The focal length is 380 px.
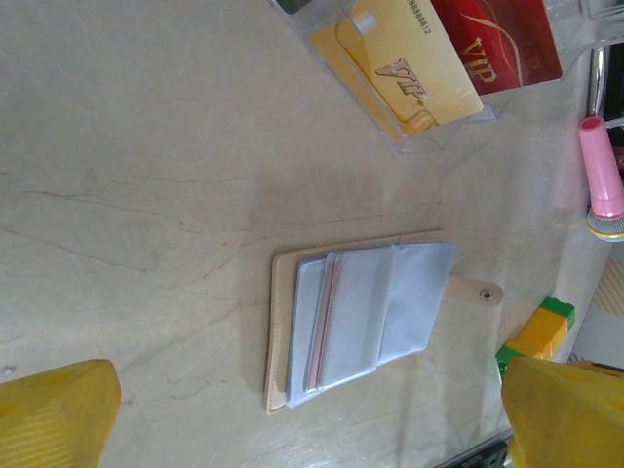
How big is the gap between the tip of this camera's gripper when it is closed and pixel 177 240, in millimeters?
107

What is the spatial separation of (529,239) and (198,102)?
372 millimetres

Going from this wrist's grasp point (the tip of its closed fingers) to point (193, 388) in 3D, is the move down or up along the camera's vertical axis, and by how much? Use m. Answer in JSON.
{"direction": "down", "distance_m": 0.047}

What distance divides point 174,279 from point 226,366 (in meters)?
0.064

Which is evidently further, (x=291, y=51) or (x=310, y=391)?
(x=310, y=391)

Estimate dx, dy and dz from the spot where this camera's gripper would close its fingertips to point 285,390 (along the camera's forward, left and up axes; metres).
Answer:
(0.145, 0.014, -0.061)

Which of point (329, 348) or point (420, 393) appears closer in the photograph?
point (329, 348)

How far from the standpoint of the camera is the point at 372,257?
24.6 cm

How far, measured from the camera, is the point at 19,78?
127 millimetres

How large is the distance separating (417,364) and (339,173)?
203mm

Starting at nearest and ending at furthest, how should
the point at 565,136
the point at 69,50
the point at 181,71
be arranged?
the point at 69,50 → the point at 181,71 → the point at 565,136

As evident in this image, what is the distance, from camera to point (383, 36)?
17.5 cm

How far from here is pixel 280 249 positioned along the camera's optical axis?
0.696ft

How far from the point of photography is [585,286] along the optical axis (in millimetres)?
560

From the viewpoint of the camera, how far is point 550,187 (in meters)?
0.394

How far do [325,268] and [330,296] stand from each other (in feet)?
0.063

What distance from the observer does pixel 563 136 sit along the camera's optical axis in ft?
1.247

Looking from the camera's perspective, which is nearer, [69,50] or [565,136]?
[69,50]

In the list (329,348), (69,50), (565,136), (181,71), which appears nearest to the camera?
(69,50)

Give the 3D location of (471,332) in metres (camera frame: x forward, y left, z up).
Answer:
(0.379, -0.164, -0.097)

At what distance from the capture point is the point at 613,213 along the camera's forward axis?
1.432 ft

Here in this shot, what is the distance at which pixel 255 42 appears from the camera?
0.171 meters

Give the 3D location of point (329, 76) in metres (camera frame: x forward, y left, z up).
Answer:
(0.199, -0.012, 0.083)

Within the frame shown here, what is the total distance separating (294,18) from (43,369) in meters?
0.188

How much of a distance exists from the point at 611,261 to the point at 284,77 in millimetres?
703

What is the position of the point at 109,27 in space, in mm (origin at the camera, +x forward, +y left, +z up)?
(138, 72, 76)

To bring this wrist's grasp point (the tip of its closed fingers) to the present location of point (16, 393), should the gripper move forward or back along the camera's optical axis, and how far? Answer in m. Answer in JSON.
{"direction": "back", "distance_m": 0.020}
